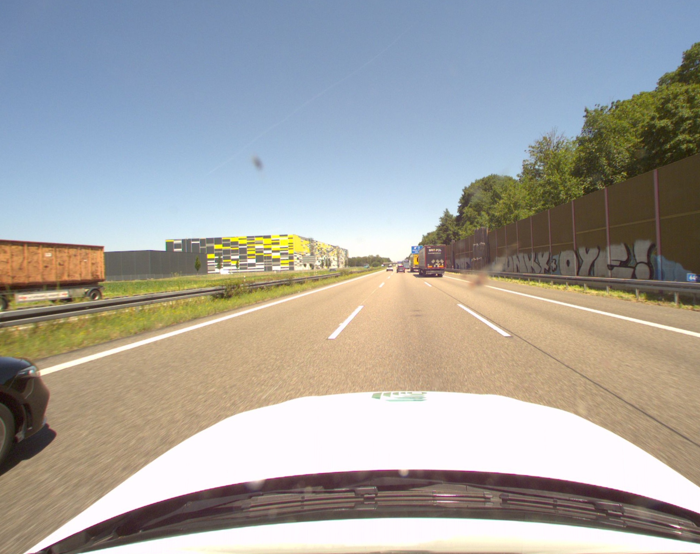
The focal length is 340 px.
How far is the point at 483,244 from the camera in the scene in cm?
4658

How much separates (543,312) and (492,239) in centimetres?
3751

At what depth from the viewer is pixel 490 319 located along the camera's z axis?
30.0 ft

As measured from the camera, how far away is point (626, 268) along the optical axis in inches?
682

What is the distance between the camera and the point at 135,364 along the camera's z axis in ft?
20.0

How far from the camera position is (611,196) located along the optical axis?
59.9ft

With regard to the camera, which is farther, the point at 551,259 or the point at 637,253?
the point at 551,259

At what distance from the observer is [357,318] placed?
1025 centimetres

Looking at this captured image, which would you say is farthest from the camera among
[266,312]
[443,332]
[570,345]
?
[266,312]

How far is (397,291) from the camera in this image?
66.2 ft

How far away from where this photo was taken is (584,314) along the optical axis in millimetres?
8967

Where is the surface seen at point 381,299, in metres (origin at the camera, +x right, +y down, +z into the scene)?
(1.56, 1.00, 15.86)

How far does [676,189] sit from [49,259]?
33.3m

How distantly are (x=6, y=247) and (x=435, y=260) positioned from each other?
3416cm

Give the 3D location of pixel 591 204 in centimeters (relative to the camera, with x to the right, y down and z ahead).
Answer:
(1600, -474, 2040)

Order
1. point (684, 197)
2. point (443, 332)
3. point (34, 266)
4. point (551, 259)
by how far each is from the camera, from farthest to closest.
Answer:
point (551, 259)
point (34, 266)
point (684, 197)
point (443, 332)

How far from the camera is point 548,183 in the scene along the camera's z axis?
94.6 feet

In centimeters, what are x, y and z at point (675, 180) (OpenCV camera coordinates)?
(1499, -435, 1360)

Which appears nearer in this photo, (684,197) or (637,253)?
(684,197)

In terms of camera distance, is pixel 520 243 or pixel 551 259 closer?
pixel 551 259

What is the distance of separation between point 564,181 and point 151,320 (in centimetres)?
3124

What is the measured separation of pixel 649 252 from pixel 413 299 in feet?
41.7

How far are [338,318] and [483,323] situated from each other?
4.22 metres
